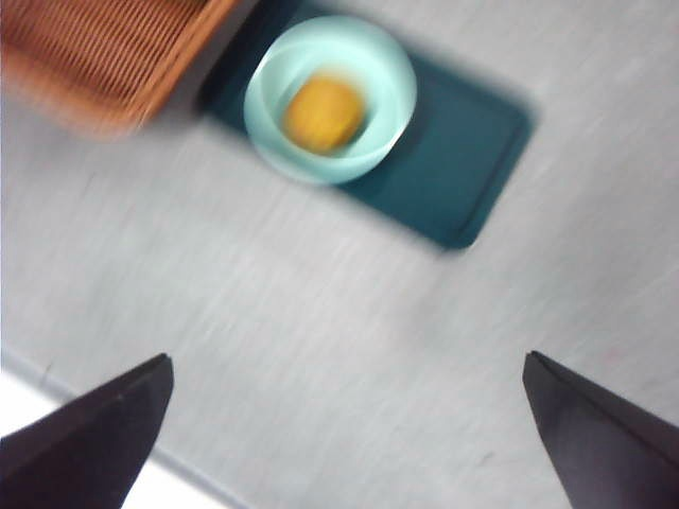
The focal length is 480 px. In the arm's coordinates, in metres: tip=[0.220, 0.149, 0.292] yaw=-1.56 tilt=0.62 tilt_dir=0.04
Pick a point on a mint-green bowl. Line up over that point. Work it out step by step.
Mint-green bowl: pixel (347, 47)
Going straight down, the gripper lands at: (351, 371)
Offset right in the image ≈ -0.007 m
Offset up in the image ≈ 0.253 m
Image right, in the arm's axes = (cos(yaw), sin(yaw)) = (cos(-1.56), sin(-1.56)) = (0.011, -1.000)
Image up, in the arm's axes = (-sin(yaw), cos(yaw)) = (1.000, 0.011)
Move = offset right * image right + offset up * image up = -0.007 * (0.011, -1.000) + 0.253 * (1.000, 0.011) = (0.253, 0.010) m
Goal = tip + move = (0.220, 0.149) + (0.253, 0.010) = (0.473, 0.159) m
Length of the move = sqrt(0.253^2 + 0.010^2) = 0.253 m
Lined up before moving (within 0.02 m)? 0.253 >= 0.02, so no
